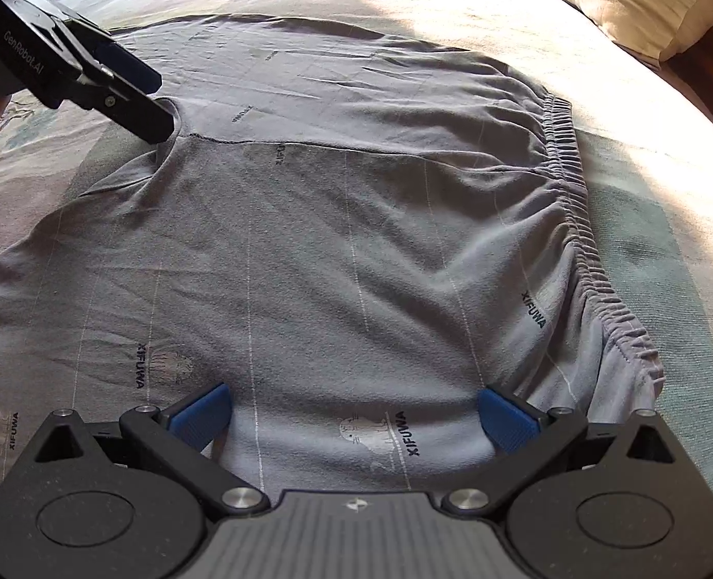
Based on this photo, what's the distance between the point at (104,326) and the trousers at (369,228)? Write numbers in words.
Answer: Fourteen centimetres
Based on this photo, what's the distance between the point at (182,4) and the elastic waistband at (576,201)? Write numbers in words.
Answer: Fifty-seven centimetres
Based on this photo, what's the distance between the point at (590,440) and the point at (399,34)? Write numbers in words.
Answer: Thirty-eight centimetres
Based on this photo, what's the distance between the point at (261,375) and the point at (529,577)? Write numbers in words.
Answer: Thirteen centimetres
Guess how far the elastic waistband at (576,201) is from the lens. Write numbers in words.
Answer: Eighteen centimetres
